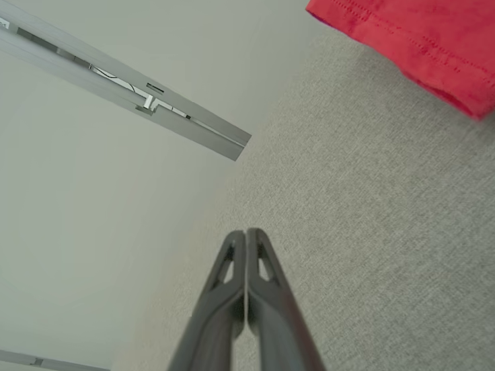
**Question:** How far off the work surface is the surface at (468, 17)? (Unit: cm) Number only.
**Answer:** 2.8

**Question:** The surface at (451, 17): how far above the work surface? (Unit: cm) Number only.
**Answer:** 3.0

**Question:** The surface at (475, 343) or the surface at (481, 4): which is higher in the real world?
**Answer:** surface at (481, 4)

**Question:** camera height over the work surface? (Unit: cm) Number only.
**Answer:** 15.7

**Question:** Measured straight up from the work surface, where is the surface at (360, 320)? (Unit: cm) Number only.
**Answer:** 0.0

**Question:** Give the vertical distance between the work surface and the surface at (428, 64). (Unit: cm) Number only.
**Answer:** 2.9

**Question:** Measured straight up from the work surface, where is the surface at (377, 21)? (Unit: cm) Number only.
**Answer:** 3.7

